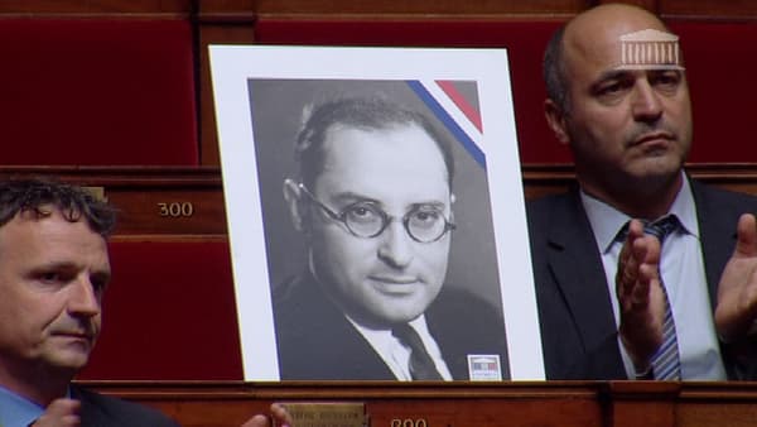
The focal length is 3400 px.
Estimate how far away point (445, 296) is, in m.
4.18
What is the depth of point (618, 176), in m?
4.36
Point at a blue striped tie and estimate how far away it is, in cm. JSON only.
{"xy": [669, 337], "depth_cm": 417.7}
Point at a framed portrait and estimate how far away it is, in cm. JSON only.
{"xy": [376, 215], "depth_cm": 418.6}
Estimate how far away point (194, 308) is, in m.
4.31
